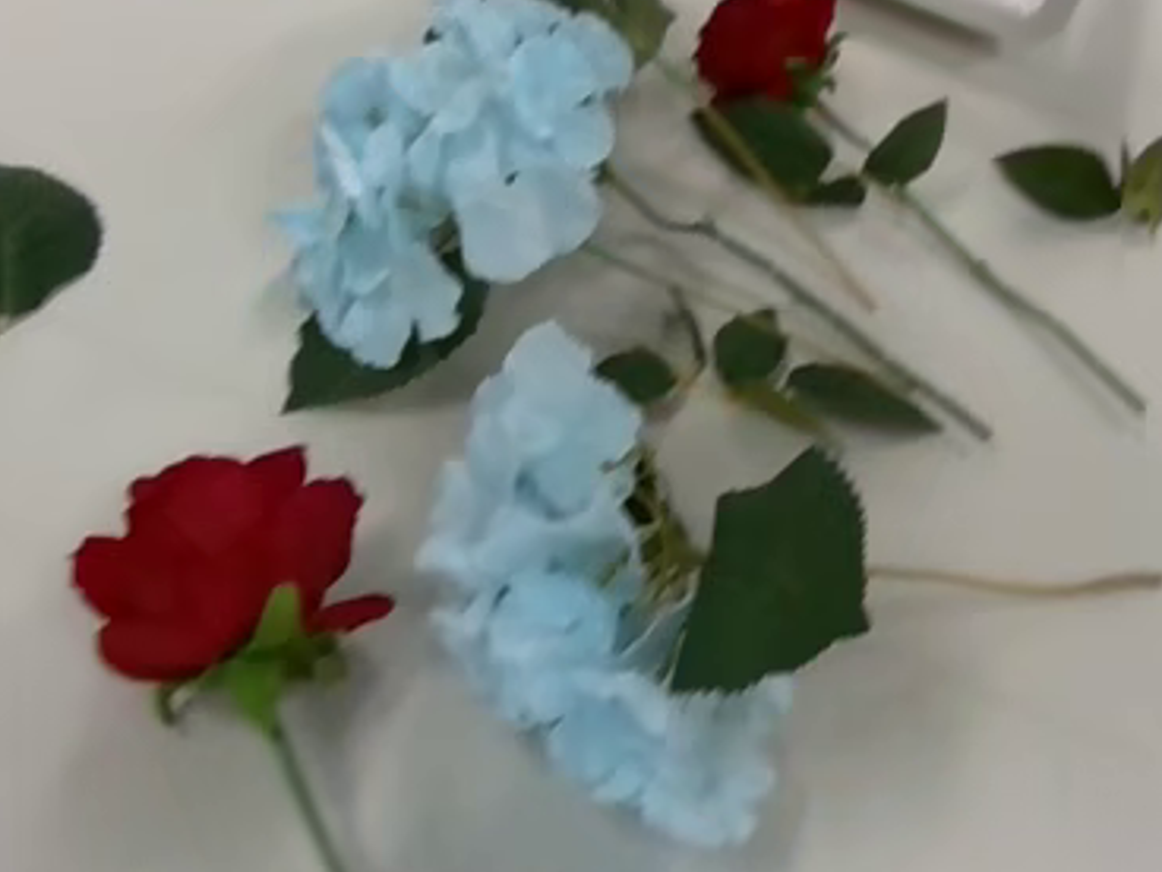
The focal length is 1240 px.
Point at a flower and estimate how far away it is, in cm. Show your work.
Location: (194, 567)
Edge pixels: (194, 460), (248, 639)
Size in pixels = √((248 - 194)² + (639 - 460)²) = 187 px
Real size ≈ 5.8 cm
Distance from the camera = focal length · real size / size in pixels = 1240 · 5.8 / 187 = 38.5 cm
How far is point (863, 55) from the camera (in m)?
0.761
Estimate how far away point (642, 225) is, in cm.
61.1
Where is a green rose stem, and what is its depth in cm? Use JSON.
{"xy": [708, 229], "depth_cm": 62.1}
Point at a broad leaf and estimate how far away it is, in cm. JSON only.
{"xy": [794, 567], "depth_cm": 36.1}
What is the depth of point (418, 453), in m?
0.491
